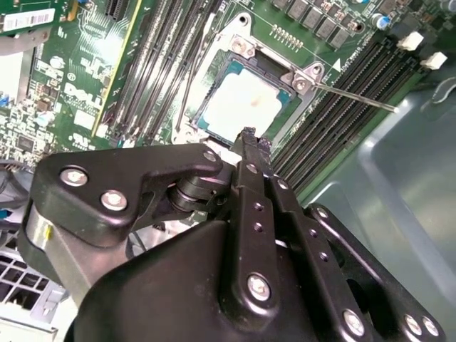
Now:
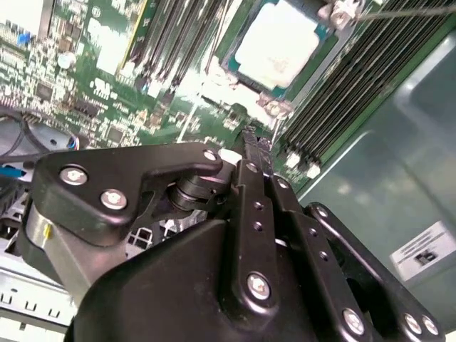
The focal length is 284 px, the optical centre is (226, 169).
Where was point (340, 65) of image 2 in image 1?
[304, 123]
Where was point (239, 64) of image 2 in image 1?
[207, 124]
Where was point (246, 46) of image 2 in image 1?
[214, 108]
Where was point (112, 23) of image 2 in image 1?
[86, 87]
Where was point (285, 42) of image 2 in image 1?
[250, 105]
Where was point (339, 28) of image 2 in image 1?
[301, 92]
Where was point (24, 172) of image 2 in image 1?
[10, 212]
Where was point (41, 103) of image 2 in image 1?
[23, 154]
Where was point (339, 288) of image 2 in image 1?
on the gripper
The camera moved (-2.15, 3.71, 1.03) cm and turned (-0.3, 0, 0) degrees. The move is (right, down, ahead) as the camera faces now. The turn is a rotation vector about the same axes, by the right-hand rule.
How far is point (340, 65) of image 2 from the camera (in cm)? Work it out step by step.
Same point in image 1: (304, 123)
Lens distortion: small
Corrected for the turn = (304, 123) rotated by (0.3, 0, 0) degrees = (304, 121)
Shift in y = 121 - 65 = 56 px
Pixels from centre = 121 - 169 = -48 px
Depth = (focal length * move down - pixels from centre * move ahead) / shift = (284 * 3.71 - (-48) * 1.03) / 56 = (1053.64 - (-49.44)) / 56 = 1103.08 / 56 = 19.7 cm
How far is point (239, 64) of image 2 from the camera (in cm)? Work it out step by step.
Same point in image 1: (207, 124)
Lens distortion: small
Corrected for the turn = (207, 124) rotated by (0.3, 0, 0) degrees = (207, 122)
Shift in y = 122 - 64 = 58 px
Pixels from centre = 122 - 169 = -47 px
Depth = (focal length * move down - pixels from centre * move ahead) / shift = (284 * 3.71 - (-47) * 1.03) / 58 = (1053.64 - (-48.41)) / 58 = 1102.05 / 58 = 19.0 cm
